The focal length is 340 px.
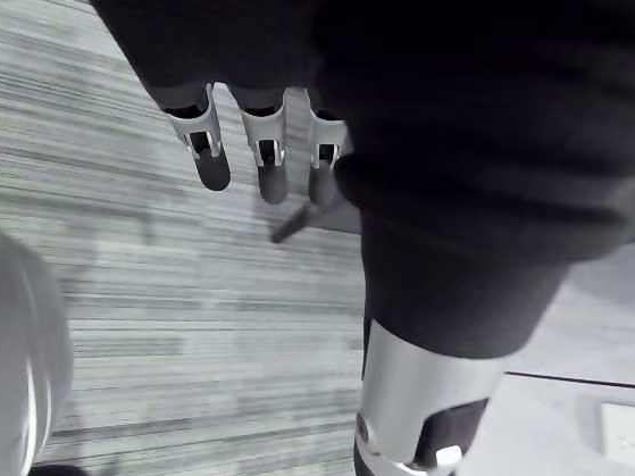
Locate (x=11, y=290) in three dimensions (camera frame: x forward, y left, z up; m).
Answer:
(0.168, 0.143, -0.025)

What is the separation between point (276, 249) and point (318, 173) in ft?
1.673

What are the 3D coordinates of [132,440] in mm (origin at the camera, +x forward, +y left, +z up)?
(521, 274, -300)

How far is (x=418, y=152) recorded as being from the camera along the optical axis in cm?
5.9

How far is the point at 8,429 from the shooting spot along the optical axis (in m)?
0.186

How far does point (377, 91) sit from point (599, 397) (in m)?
0.716

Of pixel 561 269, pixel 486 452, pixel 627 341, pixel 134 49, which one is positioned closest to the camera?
pixel 561 269

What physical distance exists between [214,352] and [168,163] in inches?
13.10

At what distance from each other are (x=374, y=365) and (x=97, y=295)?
1.867 ft

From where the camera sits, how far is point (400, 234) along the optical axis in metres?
0.067

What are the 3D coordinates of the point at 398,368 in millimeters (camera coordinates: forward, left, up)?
(77, -18, -30)

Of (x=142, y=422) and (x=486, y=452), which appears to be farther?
(x=486, y=452)

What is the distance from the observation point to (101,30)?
0.597 m

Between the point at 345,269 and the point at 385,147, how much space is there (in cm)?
66.9

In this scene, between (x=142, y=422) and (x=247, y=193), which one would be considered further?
(x=247, y=193)

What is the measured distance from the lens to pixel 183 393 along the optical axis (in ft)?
1.837

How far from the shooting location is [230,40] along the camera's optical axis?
2.99 inches

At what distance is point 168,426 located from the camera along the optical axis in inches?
21.39

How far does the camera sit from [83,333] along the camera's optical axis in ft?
1.700

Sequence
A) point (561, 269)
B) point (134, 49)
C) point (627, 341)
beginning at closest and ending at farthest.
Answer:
point (561, 269) < point (134, 49) < point (627, 341)

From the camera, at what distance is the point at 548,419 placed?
23.65 inches

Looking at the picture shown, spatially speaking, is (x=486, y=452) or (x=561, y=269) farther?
(x=486, y=452)

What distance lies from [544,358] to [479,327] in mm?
714
